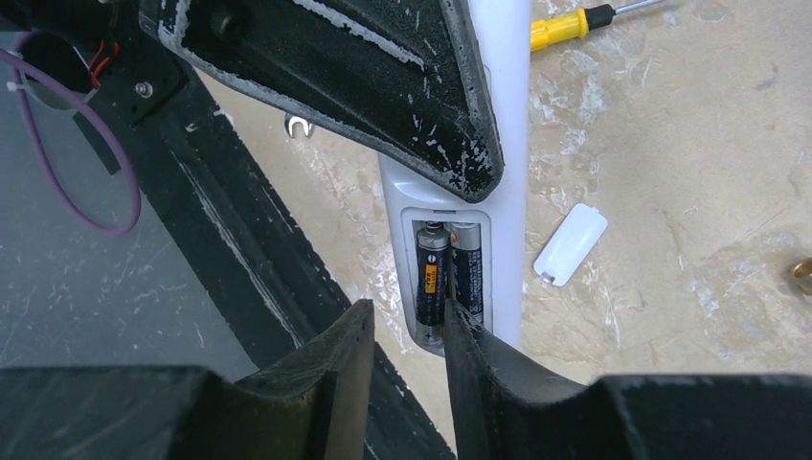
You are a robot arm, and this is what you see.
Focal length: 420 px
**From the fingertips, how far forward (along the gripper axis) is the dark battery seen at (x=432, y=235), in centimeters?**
0.7 cm

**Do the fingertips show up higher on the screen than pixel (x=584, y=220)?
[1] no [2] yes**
[1]

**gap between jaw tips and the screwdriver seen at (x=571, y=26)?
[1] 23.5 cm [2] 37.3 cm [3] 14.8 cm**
[1]

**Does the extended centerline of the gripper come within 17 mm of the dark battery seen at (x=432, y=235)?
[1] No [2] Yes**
[1]

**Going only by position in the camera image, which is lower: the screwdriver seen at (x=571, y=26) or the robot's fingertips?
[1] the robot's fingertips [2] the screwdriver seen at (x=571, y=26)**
[1]

